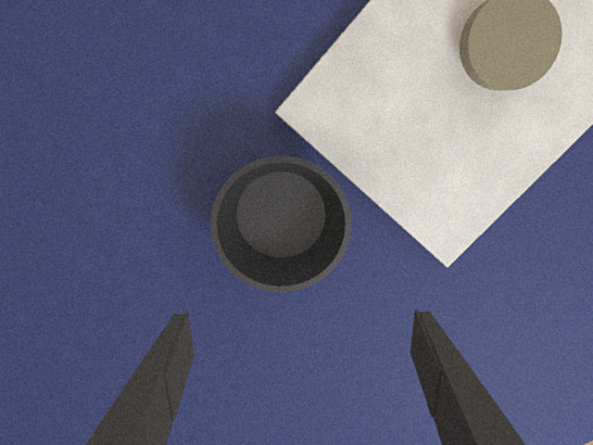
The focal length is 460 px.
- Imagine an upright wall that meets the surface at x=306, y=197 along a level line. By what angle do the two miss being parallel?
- 90 degrees
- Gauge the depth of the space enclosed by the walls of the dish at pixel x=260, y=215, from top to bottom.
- 1 in
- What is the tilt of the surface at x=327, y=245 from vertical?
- 21 degrees
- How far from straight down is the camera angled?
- 16 degrees
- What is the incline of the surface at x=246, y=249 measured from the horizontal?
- 67 degrees
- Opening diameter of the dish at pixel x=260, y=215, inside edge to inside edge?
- 3 in
